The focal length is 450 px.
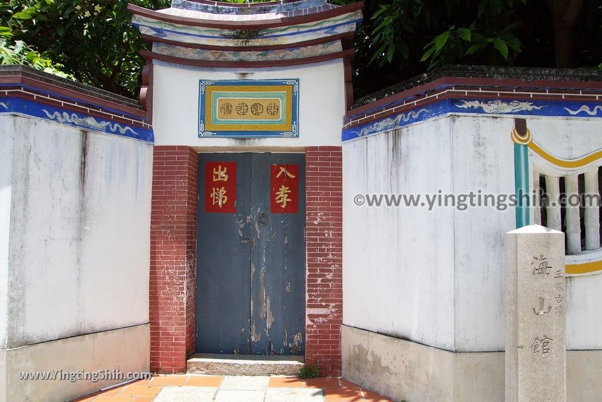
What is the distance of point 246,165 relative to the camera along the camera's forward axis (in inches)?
218

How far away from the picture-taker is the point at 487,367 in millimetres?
3889

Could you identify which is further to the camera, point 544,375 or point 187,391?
point 187,391

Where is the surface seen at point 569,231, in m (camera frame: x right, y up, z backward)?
(2.45, -0.28, -4.12)

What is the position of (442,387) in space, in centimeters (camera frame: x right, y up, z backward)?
(123, -162, -393)

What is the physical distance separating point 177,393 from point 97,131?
2785mm

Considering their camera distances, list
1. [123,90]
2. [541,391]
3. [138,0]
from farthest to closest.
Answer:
1. [123,90]
2. [138,0]
3. [541,391]

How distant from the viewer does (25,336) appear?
4.04 meters

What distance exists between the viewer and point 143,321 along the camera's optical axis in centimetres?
504

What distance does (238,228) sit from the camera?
5484 millimetres

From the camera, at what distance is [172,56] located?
5285 millimetres

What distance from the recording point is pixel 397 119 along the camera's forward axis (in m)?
4.55

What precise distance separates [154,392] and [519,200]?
3.96 metres

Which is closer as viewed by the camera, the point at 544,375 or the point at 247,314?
the point at 544,375

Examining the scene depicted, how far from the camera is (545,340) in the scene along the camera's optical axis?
11.4ft

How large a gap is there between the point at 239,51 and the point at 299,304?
3.09m

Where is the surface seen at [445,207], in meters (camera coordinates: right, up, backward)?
(1.30, -0.06, -4.04)

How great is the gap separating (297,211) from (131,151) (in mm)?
2004

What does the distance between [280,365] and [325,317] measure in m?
0.74

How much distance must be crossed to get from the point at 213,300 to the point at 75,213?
188cm

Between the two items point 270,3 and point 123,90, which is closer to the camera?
point 270,3

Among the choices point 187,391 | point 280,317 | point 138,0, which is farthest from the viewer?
point 138,0

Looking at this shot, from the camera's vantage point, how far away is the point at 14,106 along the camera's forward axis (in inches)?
161
